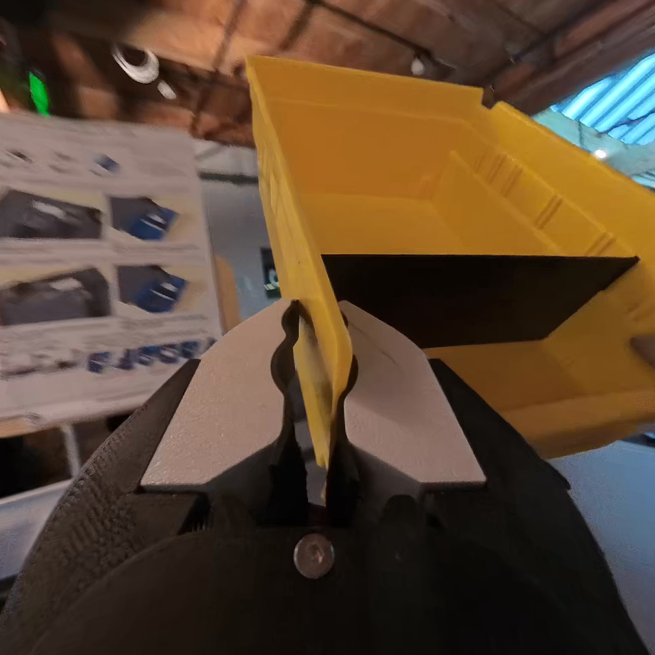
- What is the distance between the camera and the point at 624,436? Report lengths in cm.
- 16.2 cm
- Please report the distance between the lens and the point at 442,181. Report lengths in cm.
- 33.5 cm
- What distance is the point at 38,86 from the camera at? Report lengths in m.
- 2.581 m
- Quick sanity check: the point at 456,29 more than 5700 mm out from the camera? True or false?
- false
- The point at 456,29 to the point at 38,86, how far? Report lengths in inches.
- 145.4 in
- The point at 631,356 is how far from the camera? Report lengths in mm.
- 194 mm
